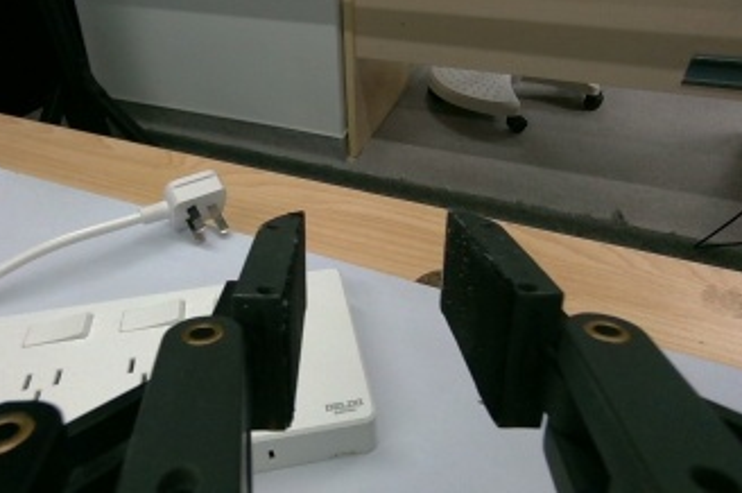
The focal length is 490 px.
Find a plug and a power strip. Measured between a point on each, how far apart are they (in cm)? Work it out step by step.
Plug: at (193, 193), depth ≈ 29.8 cm
Power strip: at (66, 356), depth ≈ 21.7 cm
Gap in the image plane ≈ 8.4 cm
Depth gap = 29.8 - 21.7 = 8.1 cm
Straight-line distance = √(gap in the image plane² + depth gap²) = √(8.4² + 8.1²) = 11.7 cm
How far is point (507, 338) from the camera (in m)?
0.075
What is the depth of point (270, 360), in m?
0.078
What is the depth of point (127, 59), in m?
1.618
